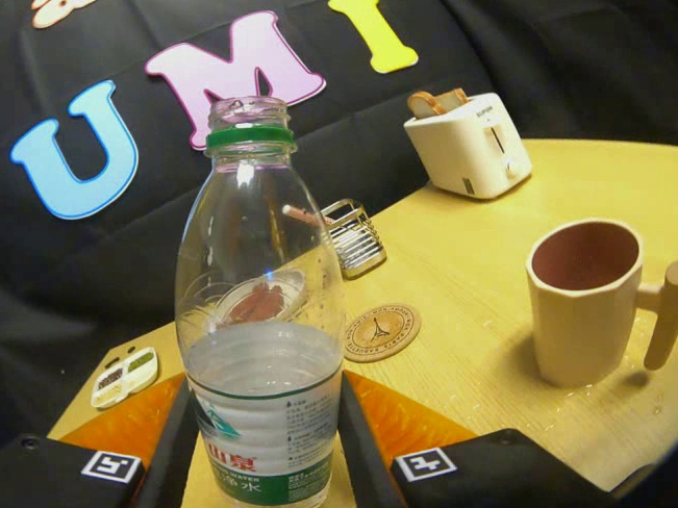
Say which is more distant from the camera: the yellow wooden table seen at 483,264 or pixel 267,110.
Probably the yellow wooden table seen at 483,264.
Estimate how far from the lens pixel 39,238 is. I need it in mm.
Roughly 571 mm.
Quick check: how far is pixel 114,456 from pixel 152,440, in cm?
Roughly 1.9 cm.
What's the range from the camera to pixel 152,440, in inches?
Around 3.2 in.
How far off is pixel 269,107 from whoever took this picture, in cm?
Roughly 10.2 cm from the viewpoint.
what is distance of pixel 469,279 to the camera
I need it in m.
It's about 0.404 m away.
